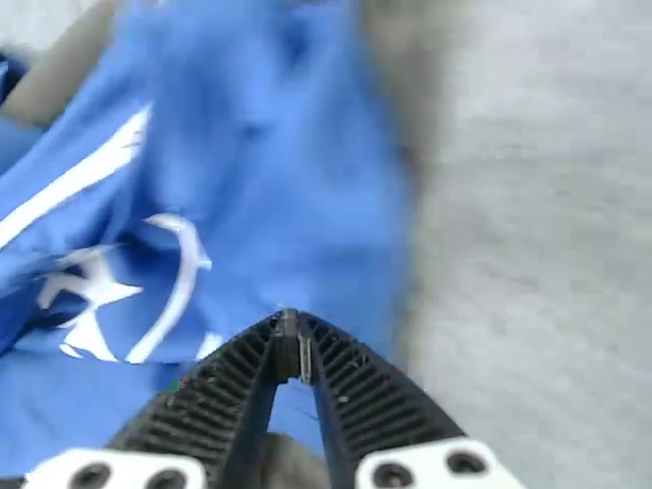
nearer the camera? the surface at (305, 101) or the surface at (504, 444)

The surface at (305, 101).

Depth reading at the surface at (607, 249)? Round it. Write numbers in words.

Seventeen centimetres.

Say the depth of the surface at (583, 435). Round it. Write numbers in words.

Eighteen centimetres.

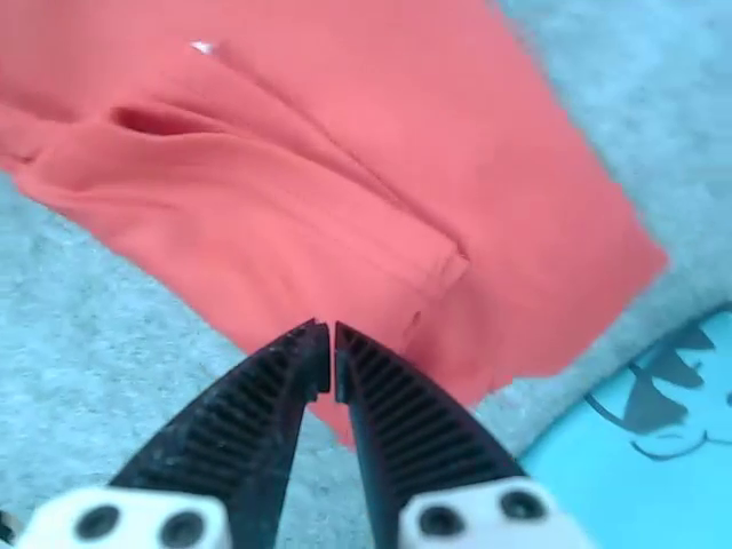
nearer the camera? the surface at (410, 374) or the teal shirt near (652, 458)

The surface at (410, 374).

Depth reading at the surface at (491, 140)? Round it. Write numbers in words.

Sixteen centimetres.

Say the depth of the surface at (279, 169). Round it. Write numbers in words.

Fifteen centimetres.

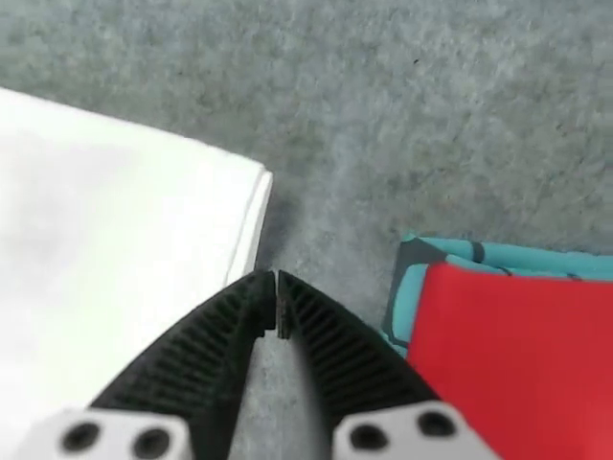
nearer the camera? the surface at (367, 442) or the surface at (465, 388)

The surface at (367, 442).

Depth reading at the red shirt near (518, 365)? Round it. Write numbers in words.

Fifteen centimetres.

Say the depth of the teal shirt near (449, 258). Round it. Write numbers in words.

Fifteen centimetres.

